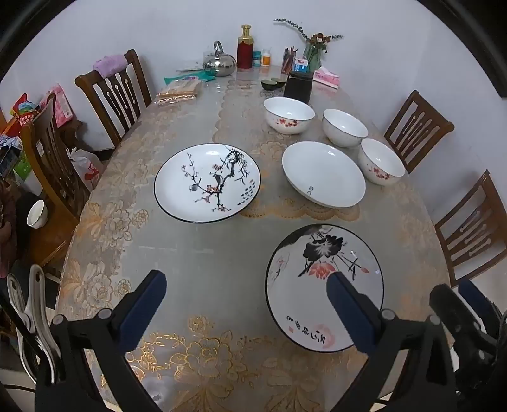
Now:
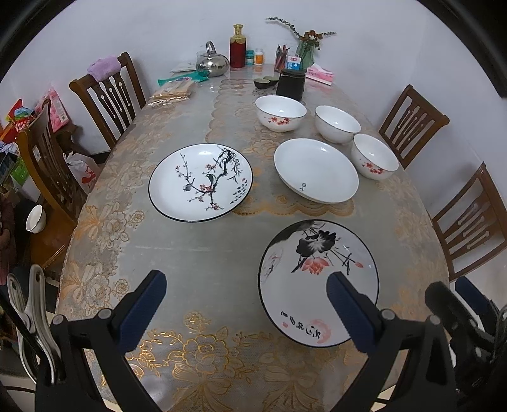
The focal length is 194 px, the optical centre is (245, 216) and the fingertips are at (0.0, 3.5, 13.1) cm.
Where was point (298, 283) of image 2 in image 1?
[304, 288]
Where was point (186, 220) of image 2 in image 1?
[191, 221]
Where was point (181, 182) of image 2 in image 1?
[187, 182]
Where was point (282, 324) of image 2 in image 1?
[288, 329]
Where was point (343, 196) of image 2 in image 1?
[349, 201]
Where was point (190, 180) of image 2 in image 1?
[196, 180]
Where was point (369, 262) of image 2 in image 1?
[374, 268]
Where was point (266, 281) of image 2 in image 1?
[273, 285]
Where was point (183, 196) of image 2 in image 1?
[189, 196]
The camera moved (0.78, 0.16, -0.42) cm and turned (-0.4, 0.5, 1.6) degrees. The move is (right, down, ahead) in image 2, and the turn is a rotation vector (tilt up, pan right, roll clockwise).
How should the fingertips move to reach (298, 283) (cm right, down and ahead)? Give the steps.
In image 1: (304, 288)
Lens distortion: small
Without the rotation = (304, 288) rotated by (0.4, -0.5, -1.6) degrees = (304, 285)
Shift in x = 304 − 298 = 6 px, too small to triangulate
Depth ≈ 24.6 cm
Right of the camera ≈ 7.2 cm
Down from the camera ≈ 9.1 cm
Offset = (right, down, depth) − fingertips = (7.2, 9.1, 24.6) − (0.0, 3.5, 13.1) = (7.2, 5.6, 11.5) cm
Would the fingertips close on that exact spot? no
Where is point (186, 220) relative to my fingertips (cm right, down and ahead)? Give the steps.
In image 1: (191, 221)
Lens distortion: small
Without the rotation = (191, 221) rotated by (0.4, -0.5, -1.6) degrees = (189, 221)
Shift in x = 189 − 186 = 3 px, too small to triangulate
Depth ≈ 28.9 cm
Right of the camera ≈ -9.1 cm
Down from the camera ≈ 0.6 cm
Offset = (right, down, depth) − fingertips = (-9.1, 0.6, 28.9) − (0.0, 3.5, 13.1) = (-9.1, -2.9, 15.8) cm
Would the fingertips close on that exact spot? no
